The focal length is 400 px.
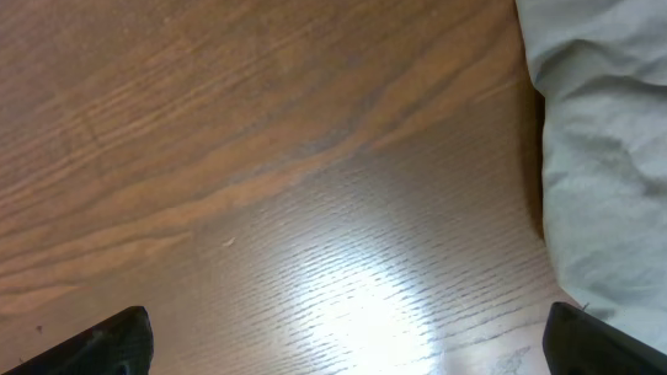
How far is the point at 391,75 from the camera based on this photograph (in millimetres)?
250

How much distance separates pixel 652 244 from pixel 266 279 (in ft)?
0.812

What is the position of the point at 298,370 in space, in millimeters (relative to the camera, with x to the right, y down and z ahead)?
(-27, 143, 310)

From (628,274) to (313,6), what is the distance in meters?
0.248

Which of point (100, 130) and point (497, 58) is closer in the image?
point (497, 58)

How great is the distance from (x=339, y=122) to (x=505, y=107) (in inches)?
4.13

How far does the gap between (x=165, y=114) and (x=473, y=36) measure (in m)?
0.206

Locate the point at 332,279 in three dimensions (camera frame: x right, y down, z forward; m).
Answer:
(0.000, 0.067, 0.288)

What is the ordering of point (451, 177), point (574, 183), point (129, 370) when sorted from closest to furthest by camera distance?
point (129, 370), point (574, 183), point (451, 177)

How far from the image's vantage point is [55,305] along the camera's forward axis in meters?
0.322

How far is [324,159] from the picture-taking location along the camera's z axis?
0.880ft

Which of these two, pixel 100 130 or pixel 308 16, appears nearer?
pixel 308 16

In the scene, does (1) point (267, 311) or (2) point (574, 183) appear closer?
(2) point (574, 183)

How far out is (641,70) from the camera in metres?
0.206

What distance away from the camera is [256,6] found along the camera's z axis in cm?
25.0

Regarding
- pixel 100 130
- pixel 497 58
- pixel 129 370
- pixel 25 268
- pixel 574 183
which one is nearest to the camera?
pixel 129 370

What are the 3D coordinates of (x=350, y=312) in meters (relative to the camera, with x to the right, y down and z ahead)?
(0.012, 0.092, 0.293)

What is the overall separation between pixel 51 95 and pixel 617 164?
36.2cm

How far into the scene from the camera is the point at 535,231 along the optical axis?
0.262m

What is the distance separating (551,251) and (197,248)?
0.240 m

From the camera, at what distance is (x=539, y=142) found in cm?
24.9

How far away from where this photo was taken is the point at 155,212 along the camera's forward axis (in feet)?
0.959

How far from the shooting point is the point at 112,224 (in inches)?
11.76
